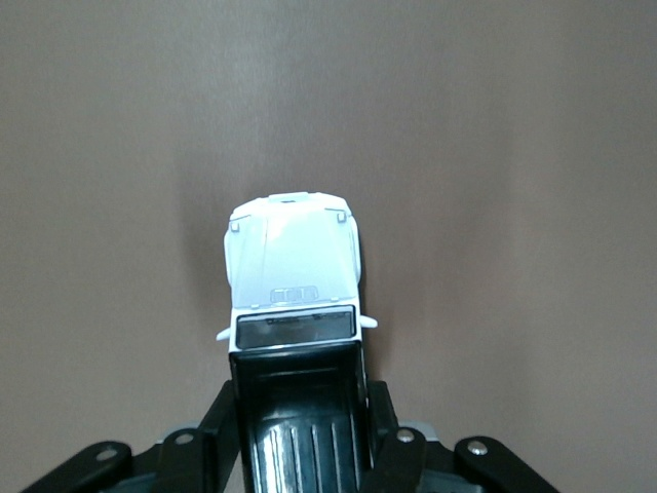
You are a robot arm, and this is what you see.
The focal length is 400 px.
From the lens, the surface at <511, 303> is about 7.0 inches away.
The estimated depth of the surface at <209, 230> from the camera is 6.8 inches.
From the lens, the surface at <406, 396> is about 7.1 inches away.
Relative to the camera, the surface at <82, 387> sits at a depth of 6.9 inches.
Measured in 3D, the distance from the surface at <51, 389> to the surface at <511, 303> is 8.2 inches.
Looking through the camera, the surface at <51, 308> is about 6.8 inches away.
